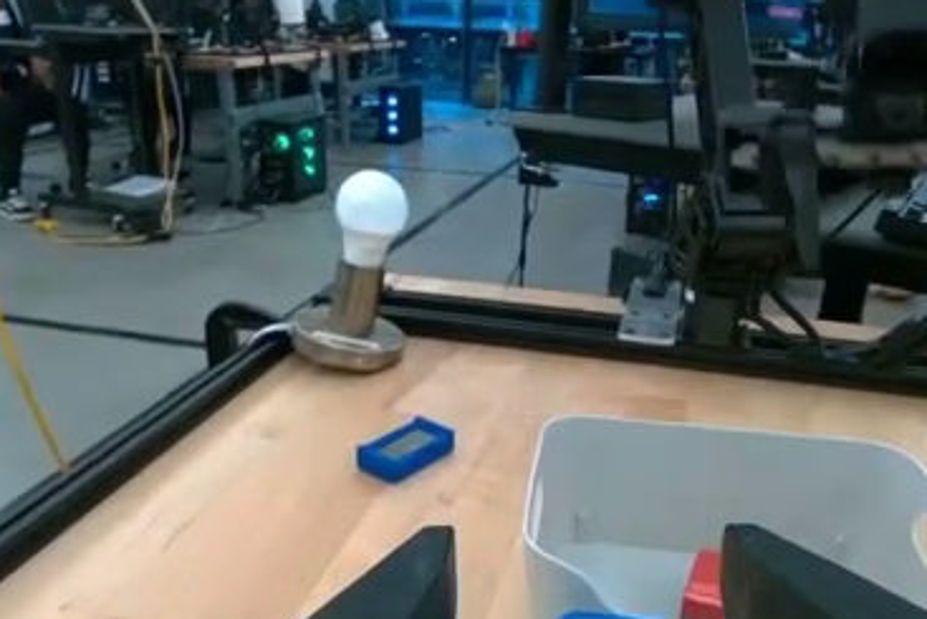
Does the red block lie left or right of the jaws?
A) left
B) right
B
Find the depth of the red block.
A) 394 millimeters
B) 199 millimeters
A
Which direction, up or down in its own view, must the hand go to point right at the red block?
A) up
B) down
B
